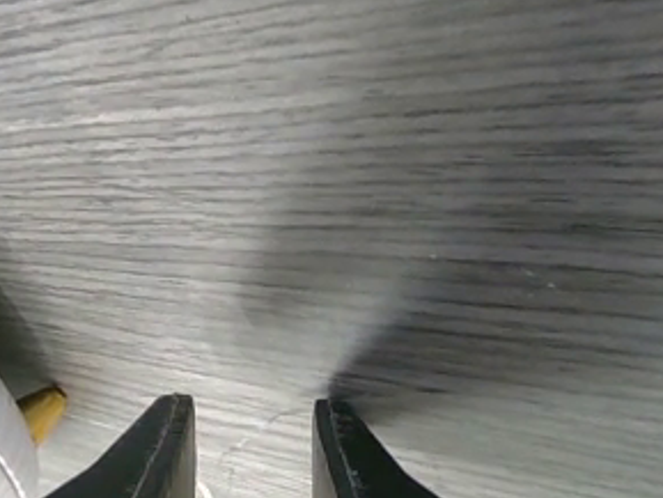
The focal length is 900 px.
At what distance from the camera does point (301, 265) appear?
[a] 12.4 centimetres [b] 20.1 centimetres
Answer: [a] 12.4 centimetres
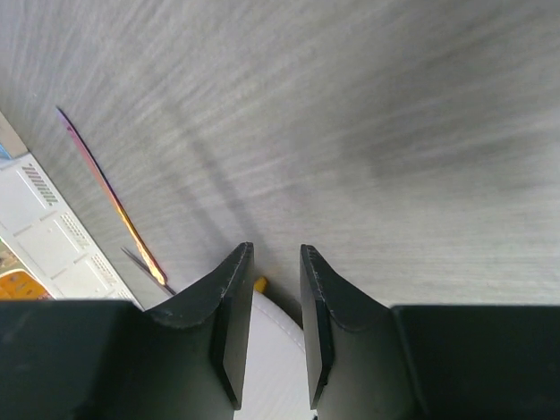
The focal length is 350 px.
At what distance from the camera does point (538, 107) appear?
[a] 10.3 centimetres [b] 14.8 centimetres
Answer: [a] 10.3 centimetres
